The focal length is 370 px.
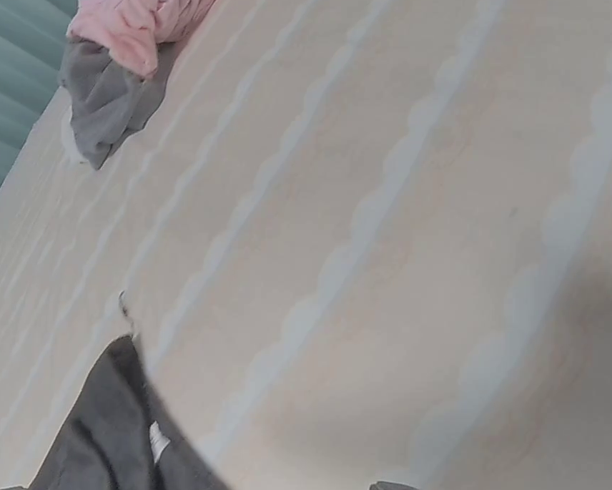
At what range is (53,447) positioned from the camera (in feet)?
0.677

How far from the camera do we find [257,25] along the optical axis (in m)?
0.320

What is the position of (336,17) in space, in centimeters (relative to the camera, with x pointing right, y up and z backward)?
(2.9, 16.2, -25.7)

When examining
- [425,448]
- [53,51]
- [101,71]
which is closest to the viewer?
[425,448]

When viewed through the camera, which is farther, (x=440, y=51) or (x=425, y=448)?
(x=440, y=51)

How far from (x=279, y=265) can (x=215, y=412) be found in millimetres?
81

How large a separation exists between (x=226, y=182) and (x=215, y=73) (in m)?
0.142

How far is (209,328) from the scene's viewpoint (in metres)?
0.195

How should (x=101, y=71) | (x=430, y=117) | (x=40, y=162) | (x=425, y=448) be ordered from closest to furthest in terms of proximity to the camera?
1. (x=425, y=448)
2. (x=430, y=117)
3. (x=101, y=71)
4. (x=40, y=162)

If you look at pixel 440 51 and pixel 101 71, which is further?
pixel 101 71

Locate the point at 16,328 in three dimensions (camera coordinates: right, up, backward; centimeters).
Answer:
(-36.0, -9.7, -36.3)

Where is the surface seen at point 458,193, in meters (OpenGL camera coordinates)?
(0.063, 0.022, -0.157)

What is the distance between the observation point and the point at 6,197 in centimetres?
81.5

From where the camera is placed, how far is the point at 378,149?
18.9 centimetres

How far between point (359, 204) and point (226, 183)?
100 millimetres

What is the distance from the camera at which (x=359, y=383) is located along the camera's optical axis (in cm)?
14.2

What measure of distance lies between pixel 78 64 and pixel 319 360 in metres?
0.404

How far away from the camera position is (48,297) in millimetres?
335

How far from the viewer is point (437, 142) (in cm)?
17.2

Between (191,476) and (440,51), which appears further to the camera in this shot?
(440,51)

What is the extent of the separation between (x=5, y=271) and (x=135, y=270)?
45.6 centimetres

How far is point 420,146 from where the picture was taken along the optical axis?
17.7 cm

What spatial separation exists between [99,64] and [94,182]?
13.7 cm
